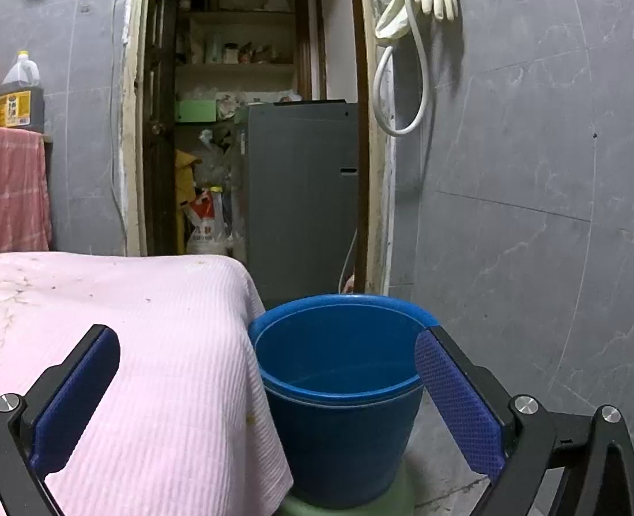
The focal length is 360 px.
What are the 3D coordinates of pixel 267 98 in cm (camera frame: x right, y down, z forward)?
(-29.0, -99.8, 205.2)

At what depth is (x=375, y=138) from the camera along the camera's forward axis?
3.271 feet

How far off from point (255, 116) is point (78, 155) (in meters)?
0.654

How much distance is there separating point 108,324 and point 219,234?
5.303ft

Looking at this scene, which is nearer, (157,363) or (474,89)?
(157,363)

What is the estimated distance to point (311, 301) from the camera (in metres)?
0.581

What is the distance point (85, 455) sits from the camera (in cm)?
13.8

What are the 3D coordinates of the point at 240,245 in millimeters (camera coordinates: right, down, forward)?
(-334, -56, 1533)

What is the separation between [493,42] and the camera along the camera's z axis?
0.615 meters

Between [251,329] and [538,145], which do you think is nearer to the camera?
[251,329]

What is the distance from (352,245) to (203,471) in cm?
129.5

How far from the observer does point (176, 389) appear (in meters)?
0.210

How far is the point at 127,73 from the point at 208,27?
4.793 feet

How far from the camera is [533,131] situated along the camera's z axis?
0.576 metres

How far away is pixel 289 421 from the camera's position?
1.222 ft

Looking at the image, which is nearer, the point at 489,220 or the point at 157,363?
the point at 157,363

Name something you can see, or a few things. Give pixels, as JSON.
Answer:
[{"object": "blue bucket", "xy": [339, 395]}]

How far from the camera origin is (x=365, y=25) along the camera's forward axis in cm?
91.4
